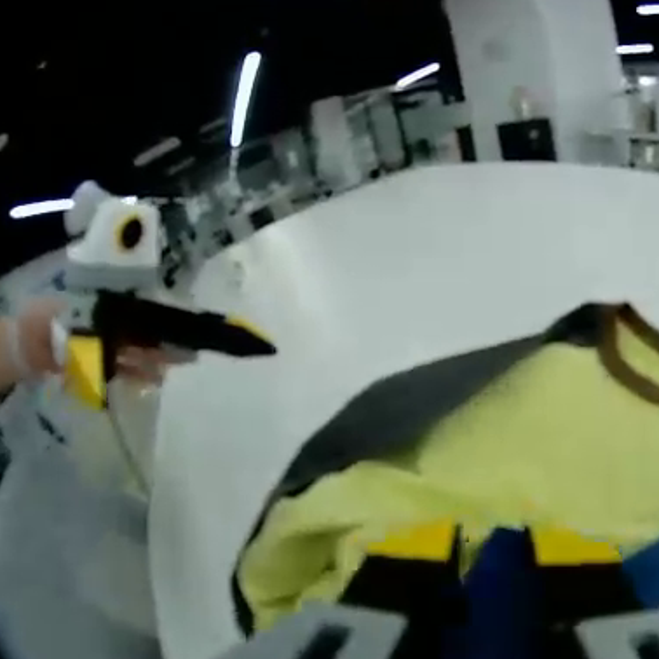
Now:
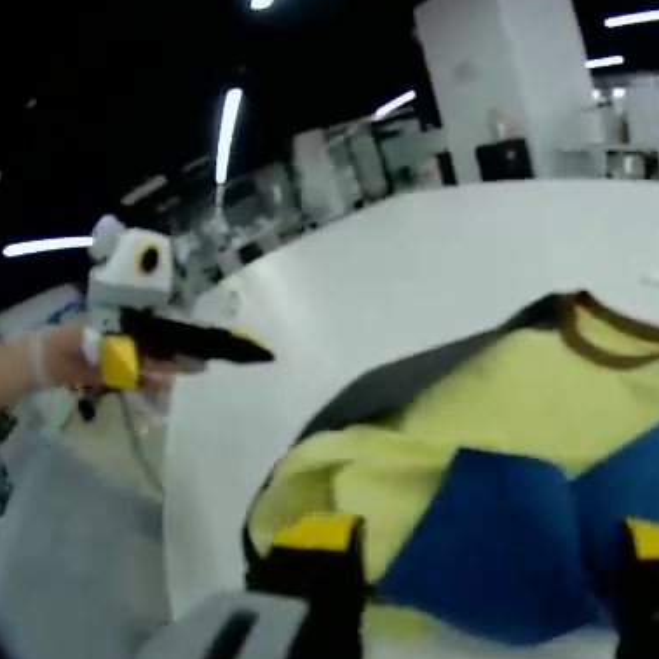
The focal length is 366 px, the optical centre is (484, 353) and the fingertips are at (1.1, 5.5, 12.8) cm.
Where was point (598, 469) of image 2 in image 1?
[657, 547]
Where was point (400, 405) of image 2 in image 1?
[416, 433]
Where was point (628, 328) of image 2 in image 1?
out of view
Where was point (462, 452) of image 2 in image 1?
[499, 531]
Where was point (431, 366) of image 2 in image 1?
[455, 384]
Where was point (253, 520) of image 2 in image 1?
[243, 570]
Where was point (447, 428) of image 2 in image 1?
[468, 468]
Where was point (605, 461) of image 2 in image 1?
out of view
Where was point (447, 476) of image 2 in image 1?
[479, 555]
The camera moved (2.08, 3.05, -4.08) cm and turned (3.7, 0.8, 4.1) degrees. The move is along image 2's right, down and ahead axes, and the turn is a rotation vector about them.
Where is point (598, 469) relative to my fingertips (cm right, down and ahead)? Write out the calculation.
Same point in image 1: (657, 547)
Lens distortion: too large to triangulate
Depth by eye ≈ 15.9 cm
Right of the camera ≈ 5.3 cm
Down from the camera ≈ 5.4 cm
Offset = (right, down, depth) − fingertips = (5.3, 5.4, 15.9) − (1.1, 5.5, 12.8) = (4.2, -0.1, 3.1) cm
Is that point where the fingertips would close? no
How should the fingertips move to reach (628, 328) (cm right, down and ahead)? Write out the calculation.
Same point in image 1: out of view, so can't triangulate
Depth by eye ≈ 30.7 cm
Right of the camera ≈ 12.7 cm
Down from the camera ≈ -2.2 cm
Offset = (right, down, depth) − fingertips = (12.7, -2.2, 30.7) − (1.1, 5.5, 12.8) = (11.6, -7.7, 17.9) cm
Is that point where the fingertips would close? no
